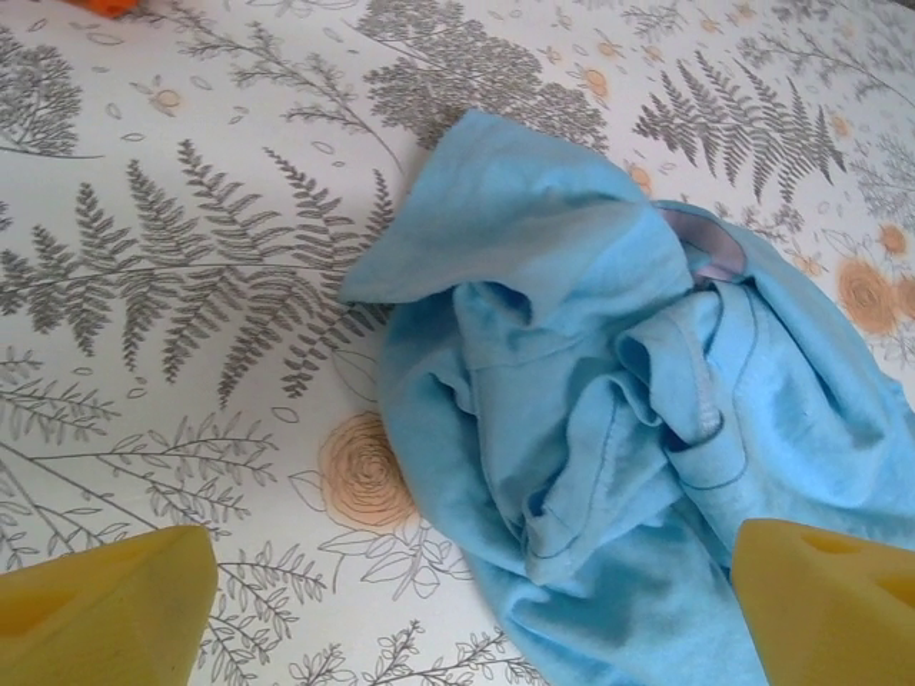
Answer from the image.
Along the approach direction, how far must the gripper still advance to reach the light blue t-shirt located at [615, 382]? 9.3 cm more.
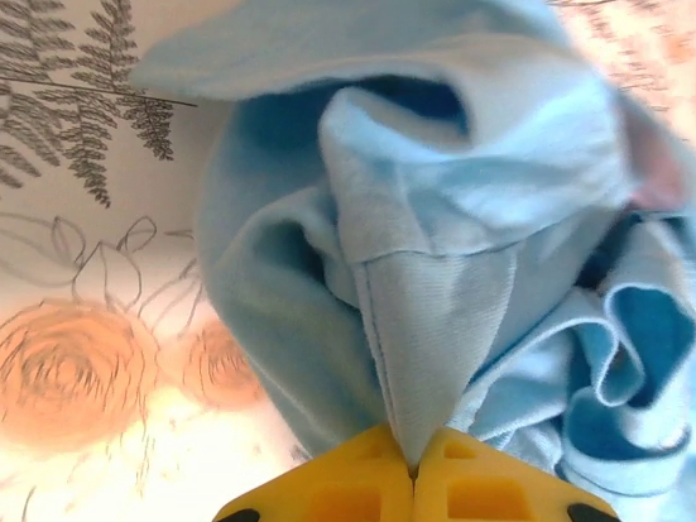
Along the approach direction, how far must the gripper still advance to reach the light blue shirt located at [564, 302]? 5.2 cm more.
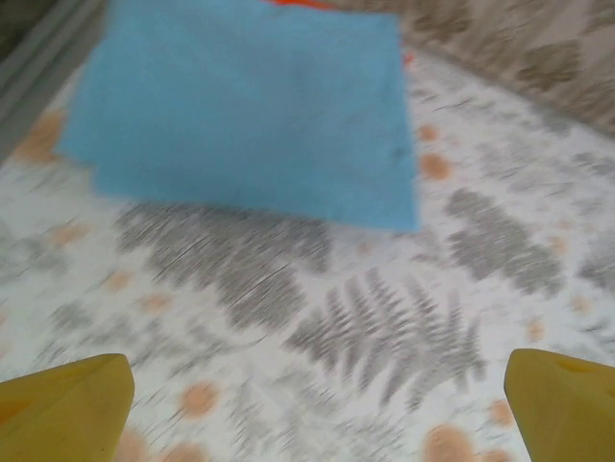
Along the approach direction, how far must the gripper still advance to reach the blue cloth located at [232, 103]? 22.1 cm more.
